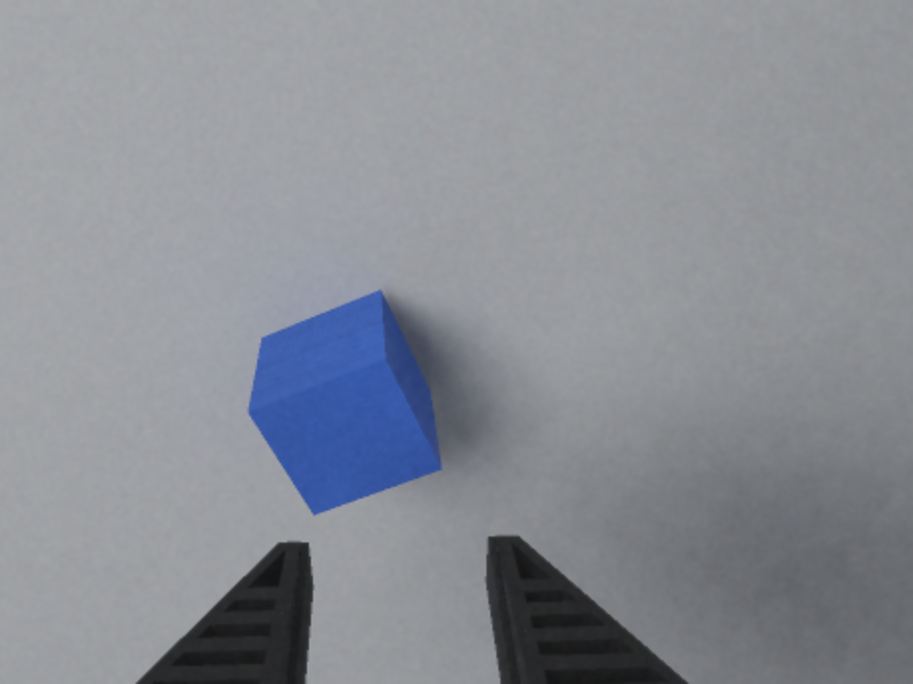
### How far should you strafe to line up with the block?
left 1.1 cm

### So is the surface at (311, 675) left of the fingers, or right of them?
left

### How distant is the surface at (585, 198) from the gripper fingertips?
10.7 cm

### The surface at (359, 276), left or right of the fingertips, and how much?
left 0.8 cm

